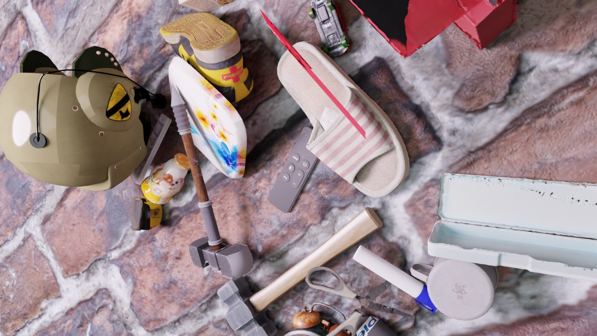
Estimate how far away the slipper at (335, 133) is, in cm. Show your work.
Opposite edges: (278, 60), (401, 182)
True size parallel to the image plane: about 25.2 cm
Size in pixels = sqrt((401 - 278)^2 + (182 - 60)^2) = 173 px
Focal length: about 430 px
Distance from the camera = focal length * true size / size in pixels = 430 * 25.2 / 173 = 62.6 cm
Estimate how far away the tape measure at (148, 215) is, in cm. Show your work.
Opposite edges: (143, 196), (143, 230)
True size parallel to the image plane: about 6.5 cm
Size in pixels = 230 - 196 = 34 px
Distance from the camera = focal length * true size / size in pixels = 430 * 6.5 / 34 = 82.2 cm
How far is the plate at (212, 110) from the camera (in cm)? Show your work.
Opposite edges: (173, 57), (241, 177)
True size parallel to the image plane: about 22.7 cm
Size in pixels = sqrt((241 - 173)^2 + (177 - 57)^2) = 138 px
Distance from the camera = focal length * true size / size in pixels = 430 * 22.7 / 138 = 70.7 cm
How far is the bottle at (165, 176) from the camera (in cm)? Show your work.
Opposite edges: (187, 158), (146, 199)
True size parallel to the image plane: about 10.9 cm
Size in pixels = sqrt((187 - 146)^2 + (199 - 158)^2) = 58 px
Distance from the camera = focal length * true size / size in pixels = 430 * 10.9 / 58 = 80.8 cm
